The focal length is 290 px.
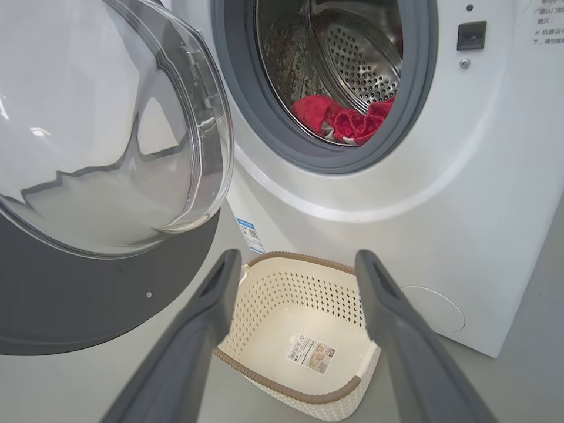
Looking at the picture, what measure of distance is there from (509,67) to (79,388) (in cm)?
81.1

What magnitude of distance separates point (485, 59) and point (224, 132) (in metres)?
0.272

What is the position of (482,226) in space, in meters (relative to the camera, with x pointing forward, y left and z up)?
(0.295, -0.210, -0.016)

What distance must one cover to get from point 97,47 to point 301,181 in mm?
318

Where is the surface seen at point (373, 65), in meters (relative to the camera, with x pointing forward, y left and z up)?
(0.553, -0.179, 0.286)

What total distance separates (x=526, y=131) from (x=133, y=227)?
0.351m

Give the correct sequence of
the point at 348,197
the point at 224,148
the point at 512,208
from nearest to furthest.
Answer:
1. the point at 512,208
2. the point at 224,148
3. the point at 348,197

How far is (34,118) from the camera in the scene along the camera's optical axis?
203 mm

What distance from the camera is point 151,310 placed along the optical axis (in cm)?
33.9

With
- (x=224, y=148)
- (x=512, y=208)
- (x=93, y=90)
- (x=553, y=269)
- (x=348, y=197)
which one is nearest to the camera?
(x=93, y=90)

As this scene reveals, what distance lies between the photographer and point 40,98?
205mm

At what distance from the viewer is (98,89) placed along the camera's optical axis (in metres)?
0.230

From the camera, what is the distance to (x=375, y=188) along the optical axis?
1.252 feet

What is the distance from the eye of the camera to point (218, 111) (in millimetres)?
349

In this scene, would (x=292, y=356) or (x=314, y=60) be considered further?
(x=314, y=60)

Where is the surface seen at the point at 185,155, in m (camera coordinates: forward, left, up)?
(0.300, 0.100, 0.058)

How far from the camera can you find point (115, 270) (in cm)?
29.2

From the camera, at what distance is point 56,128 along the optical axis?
0.212m

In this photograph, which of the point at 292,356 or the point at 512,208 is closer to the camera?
the point at 512,208

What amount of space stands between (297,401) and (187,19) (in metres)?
0.547

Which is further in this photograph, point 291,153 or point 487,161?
point 291,153

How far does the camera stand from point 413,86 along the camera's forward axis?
10.92 inches

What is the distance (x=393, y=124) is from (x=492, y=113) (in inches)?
3.78
